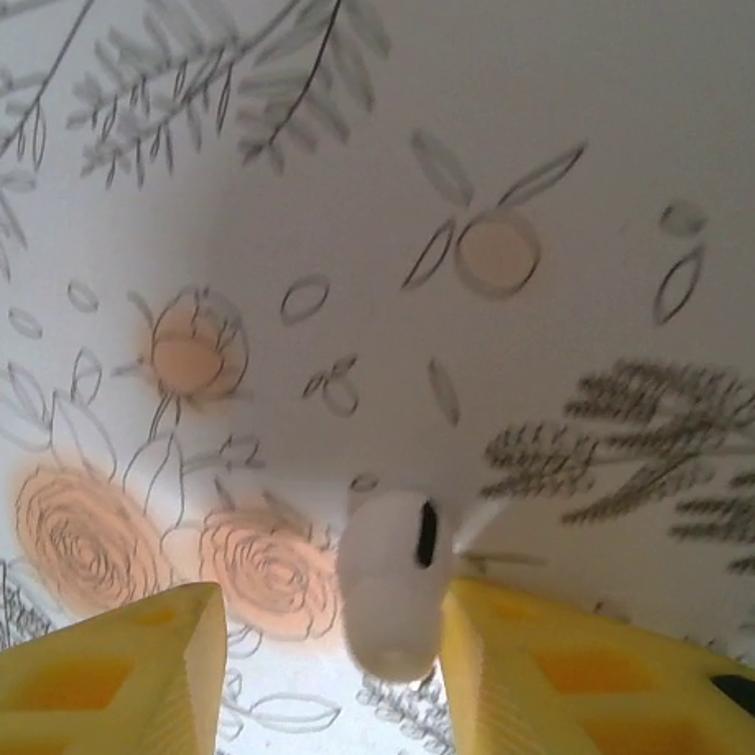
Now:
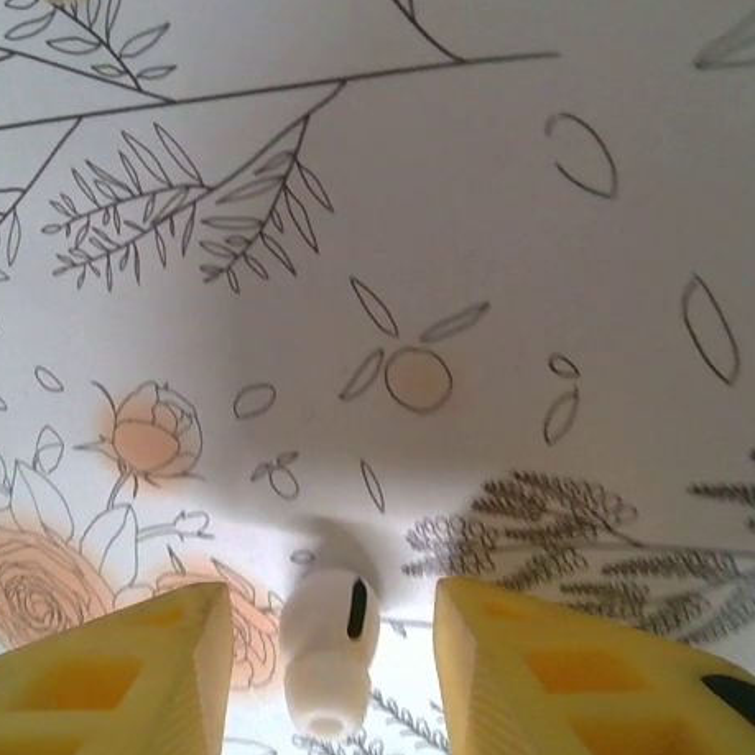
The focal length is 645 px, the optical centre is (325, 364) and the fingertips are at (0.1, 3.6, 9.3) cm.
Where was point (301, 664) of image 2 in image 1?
[365, 606]
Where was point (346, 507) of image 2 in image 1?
[413, 420]
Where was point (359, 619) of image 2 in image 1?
[428, 551]
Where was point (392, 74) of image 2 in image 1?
out of view
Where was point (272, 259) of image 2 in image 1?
[318, 125]
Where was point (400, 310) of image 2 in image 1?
[474, 168]
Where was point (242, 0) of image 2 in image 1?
out of view
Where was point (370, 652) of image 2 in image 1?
[443, 586]
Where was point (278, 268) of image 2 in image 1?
[326, 136]
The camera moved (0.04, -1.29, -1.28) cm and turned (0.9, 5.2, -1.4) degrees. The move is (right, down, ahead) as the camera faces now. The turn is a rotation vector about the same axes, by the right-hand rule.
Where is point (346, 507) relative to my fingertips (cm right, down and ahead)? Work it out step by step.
In image 1: (413, 420)
Lens distortion: small
Corrected for the turn = (413, 420) rotated by (-0.9, -5.2, 1.4) degrees = (353, 431)
Parallax in y = 431 − 507 = -76 px
Pixels from centre = 431 − 364 = 67 px
Depth = (focal length × move down − pixels from centre × move ahead) ÷ parallax = (645 × (-1.29) − 67 × (-1.28)) ÷ (-76) = (-832.05 − (-85.76)) ÷ (-76) = -746.29 ÷ (-76) = 9.8 cm
Right of the camera = (x − centre x) × depth ÷ focal length = (346 − 325) × 9.8 ÷ 645 = 0.3 cm
Down from the camera = (y − centre y) × depth ÷ focal length = (507 − 364) × 9.8 ÷ 645 = 2.2 cm
Offset = (right, down, depth) − fingertips = (0.3, 2.2, 9.8) − (0.1, 3.6, 9.3) = (0.2, -1.4, 0.5) cm
Between the fingers? maybe
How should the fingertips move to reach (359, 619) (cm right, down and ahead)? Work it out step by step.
In image 1: (428, 551)
Lens distortion: small
Corrected for the turn = (428, 551) rotated by (-0.9, -5.2, 1.4) degrees = (364, 562)
Parallax in y = 562 − 619 = -57 px
Pixels from centre = 562 − 364 = 198 px
Depth = (focal length × move down − pixels from centre × move ahead) ÷ parallax = (645 × (-1.29) − 198 × (-1.28)) ÷ (-57) = (-832.05 − (-253.44)) ÷ (-57) = -578.61 ÷ (-57) = 10.2 cm
Right of the camera = (x − centre x) × depth ÷ focal length = (359 − 325) × 10.2 ÷ 645 = 0.5 cm
Down from the camera = (y − centre y) × depth ÷ focal length = (619 − 364) × 10.2 ÷ 645 = 4.0 cm
Offset = (right, down, depth) − fingertips = (0.5, 4.0, 10.2) − (0.1, 3.6, 9.3) = (0.4, 0.4, 0.9) cm
Between the fingers? maybe
